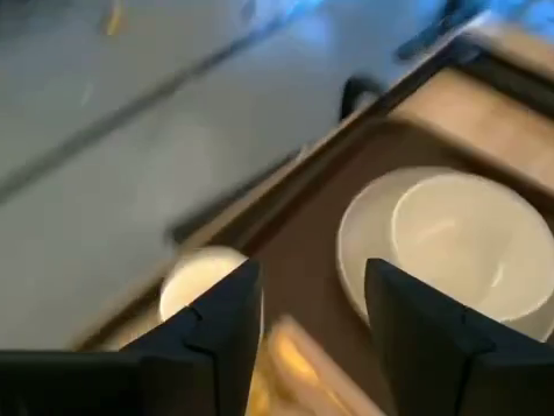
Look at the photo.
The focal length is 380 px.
Depth of the point at (141, 157) minus depth of the point at (441, 98)?
=> about 1.059m
Depth of the point at (234, 22) minus depth of the point at (484, 241)?
=> about 1.768m
Depth of the point at (260, 100) minus depth of the point at (307, 359)?
=> about 1.438m
Depth reading at the point at (307, 330)?
=> about 0.387m
How far is the point at (141, 157) to the point at (234, 22)?
=> about 1.059m
What distance separates the point at (260, 100) from the point at (441, 98)?
=> about 1.323m
